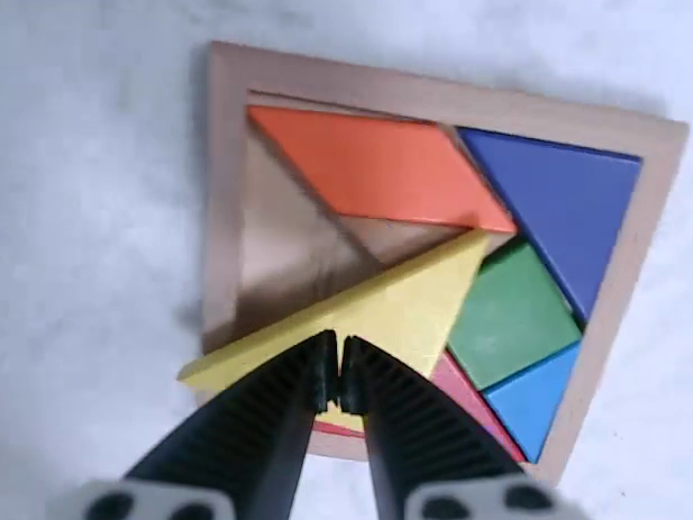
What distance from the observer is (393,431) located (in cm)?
9.3

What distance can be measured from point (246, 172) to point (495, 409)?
0.344 feet

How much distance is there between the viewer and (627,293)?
14.2 centimetres

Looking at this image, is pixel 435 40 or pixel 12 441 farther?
pixel 12 441

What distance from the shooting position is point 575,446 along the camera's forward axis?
16.3cm

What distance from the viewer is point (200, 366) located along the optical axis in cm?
15.6

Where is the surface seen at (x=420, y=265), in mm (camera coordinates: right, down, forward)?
(21, 2, 140)

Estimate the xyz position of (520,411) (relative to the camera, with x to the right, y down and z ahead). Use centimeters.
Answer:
(5.5, 4.8, 15.9)

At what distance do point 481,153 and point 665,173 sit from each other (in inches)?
1.89

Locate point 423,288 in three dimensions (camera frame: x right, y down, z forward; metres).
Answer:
(0.022, 0.008, 0.141)

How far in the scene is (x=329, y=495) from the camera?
17.7cm

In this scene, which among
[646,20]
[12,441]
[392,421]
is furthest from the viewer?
[12,441]

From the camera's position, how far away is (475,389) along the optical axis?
159 mm

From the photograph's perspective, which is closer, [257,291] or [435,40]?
[435,40]

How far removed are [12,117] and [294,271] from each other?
0.082 m

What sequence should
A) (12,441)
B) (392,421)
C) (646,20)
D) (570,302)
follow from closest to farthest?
(392,421), (646,20), (570,302), (12,441)

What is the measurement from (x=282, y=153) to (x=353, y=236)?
0.097ft

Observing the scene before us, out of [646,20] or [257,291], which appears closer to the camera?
[646,20]

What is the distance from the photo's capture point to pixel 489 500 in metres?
0.073

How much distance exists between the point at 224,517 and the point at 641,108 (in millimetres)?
130

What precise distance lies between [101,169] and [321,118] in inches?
2.39

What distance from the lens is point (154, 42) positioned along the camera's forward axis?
124mm

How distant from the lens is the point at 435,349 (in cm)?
14.9
